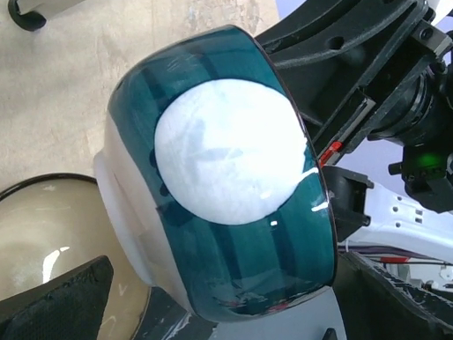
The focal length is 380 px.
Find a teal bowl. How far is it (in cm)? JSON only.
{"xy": [208, 171], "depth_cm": 10.6}
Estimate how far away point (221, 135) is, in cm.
10.6
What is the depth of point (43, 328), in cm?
9.3
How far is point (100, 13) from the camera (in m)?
0.32
